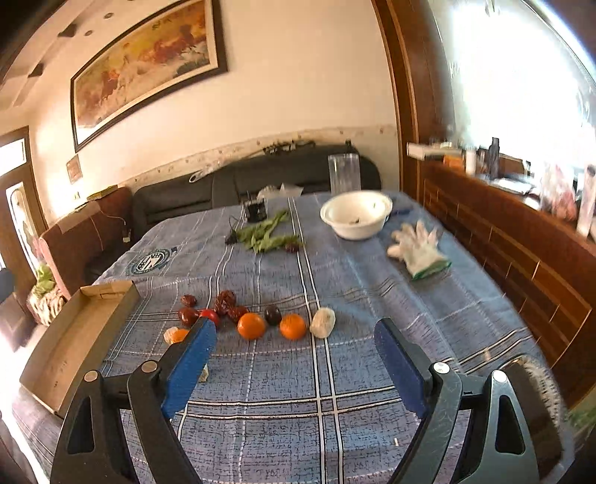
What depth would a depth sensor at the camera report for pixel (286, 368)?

0.225 m

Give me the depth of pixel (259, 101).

1.319 m

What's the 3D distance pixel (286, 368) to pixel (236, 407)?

0.068 m

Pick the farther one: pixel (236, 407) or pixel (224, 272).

pixel (224, 272)

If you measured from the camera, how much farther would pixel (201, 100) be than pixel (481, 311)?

1.082 m

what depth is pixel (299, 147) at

1.395 m

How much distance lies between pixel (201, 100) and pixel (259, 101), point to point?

0.450 m

